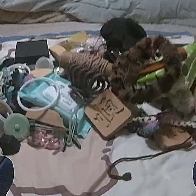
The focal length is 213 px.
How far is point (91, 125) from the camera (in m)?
0.38
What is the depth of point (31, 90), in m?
0.38
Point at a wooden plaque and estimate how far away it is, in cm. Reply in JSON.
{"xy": [108, 114], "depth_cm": 37.1}
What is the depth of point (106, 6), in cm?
89.3
